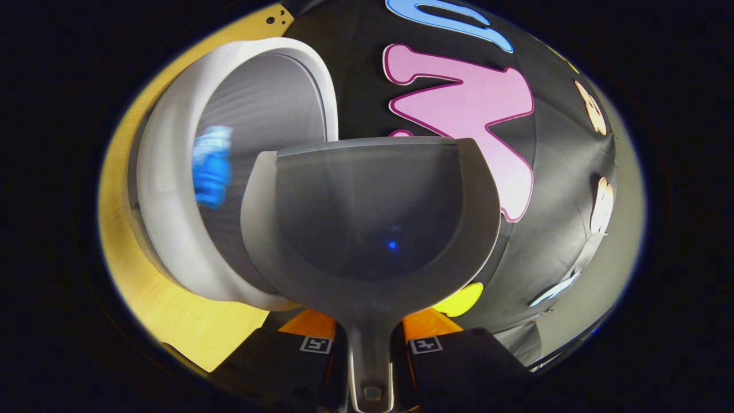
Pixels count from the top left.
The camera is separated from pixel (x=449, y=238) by 13.0 centimeters.
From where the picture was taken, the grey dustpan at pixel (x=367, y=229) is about 13.9 centimeters away.
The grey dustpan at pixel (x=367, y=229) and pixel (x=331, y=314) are 7.4 centimeters apart.
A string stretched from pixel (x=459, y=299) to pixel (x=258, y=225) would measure 42.7 centimeters.
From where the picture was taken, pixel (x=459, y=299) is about 34.3 centimeters away.
